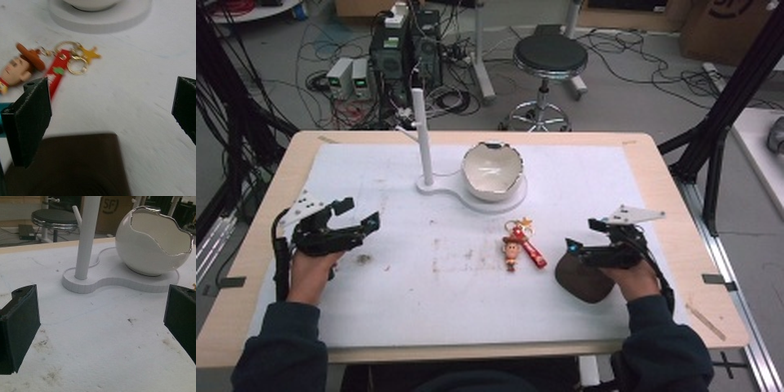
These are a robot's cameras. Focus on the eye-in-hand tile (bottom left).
how wide would u say the bowl at (153, 241) is
Give it in cm. Roughly 12.7 centimetres
